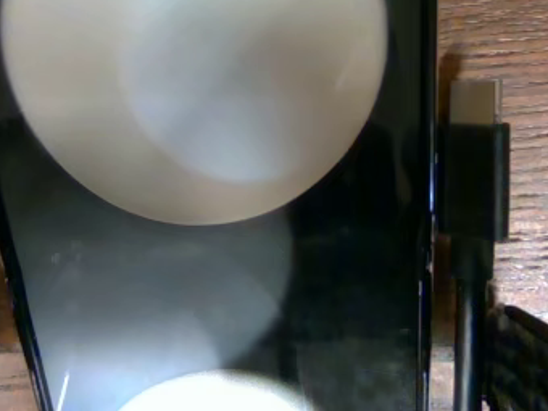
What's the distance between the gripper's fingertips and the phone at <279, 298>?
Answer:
Distance is 1.2 cm.
